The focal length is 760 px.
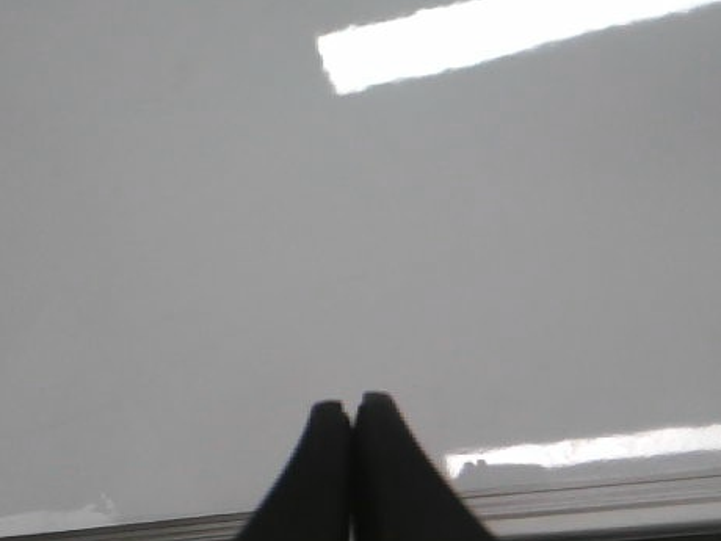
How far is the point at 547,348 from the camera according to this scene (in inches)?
11.85

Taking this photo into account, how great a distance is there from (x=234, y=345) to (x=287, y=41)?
5.61 inches

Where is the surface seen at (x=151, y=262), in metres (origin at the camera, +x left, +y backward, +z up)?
(0.093, -0.342, 0.004)

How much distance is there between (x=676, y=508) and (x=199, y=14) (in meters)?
0.29

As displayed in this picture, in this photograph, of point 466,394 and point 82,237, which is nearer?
point 466,394

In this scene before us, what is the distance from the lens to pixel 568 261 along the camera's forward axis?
12.10 inches

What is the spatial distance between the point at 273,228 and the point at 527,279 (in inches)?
4.35

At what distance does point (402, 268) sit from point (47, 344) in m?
0.16

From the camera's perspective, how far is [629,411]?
0.953 feet

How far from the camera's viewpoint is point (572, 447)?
0.956 feet

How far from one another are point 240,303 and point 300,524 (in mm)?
253

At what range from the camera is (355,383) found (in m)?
0.31

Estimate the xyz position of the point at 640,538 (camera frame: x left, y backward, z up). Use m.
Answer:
(-0.100, -0.279, -0.095)

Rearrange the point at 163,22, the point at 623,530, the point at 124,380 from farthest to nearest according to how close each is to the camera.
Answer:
the point at 163,22 > the point at 124,380 > the point at 623,530

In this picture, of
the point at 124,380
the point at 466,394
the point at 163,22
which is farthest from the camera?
the point at 163,22

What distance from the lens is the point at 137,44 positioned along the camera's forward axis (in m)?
0.37

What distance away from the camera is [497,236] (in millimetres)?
315

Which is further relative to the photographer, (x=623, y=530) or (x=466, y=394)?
(x=466, y=394)

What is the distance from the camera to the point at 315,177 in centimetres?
33.6

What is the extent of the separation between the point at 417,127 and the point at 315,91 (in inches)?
2.00

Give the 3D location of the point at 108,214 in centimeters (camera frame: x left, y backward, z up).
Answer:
(11.5, -35.2, 2.6)

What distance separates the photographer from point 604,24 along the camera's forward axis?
32.7 cm
